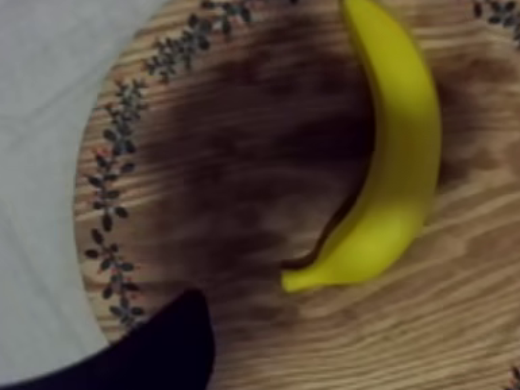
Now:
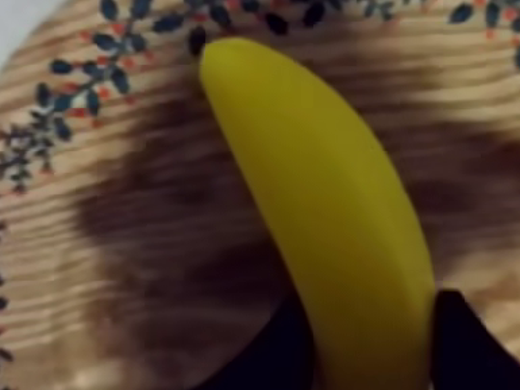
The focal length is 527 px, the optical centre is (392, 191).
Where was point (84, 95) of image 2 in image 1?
[221, 22]
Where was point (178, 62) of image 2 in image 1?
[283, 6]
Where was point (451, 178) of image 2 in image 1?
[440, 82]
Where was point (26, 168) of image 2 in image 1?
[172, 66]
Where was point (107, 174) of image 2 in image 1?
[229, 72]
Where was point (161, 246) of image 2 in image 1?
[258, 122]
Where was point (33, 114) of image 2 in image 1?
[184, 32]
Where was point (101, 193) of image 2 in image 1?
[223, 85]
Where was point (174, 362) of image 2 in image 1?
[255, 213]
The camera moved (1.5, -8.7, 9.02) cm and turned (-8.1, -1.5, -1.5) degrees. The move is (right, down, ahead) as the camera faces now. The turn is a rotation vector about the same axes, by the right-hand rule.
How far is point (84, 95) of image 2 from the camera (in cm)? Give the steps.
Match in image 1: (221, 22)
Lens distortion: too large to triangulate
Depth by eye ≈ 13.0 cm
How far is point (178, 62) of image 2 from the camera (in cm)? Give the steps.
Match in image 1: (283, 6)
Lens distortion: too large to triangulate
Depth by eye ≈ 13.3 cm
